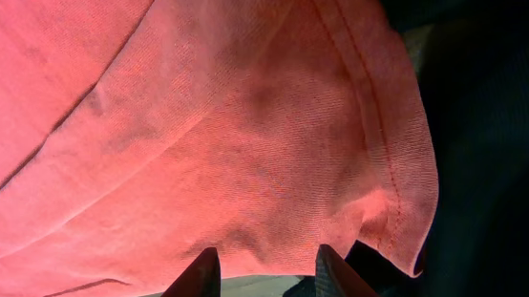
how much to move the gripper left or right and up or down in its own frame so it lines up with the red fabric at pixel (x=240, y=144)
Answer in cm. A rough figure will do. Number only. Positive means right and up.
(-1, 2)
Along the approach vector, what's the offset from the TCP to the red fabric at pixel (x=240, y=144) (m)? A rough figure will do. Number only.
0.05
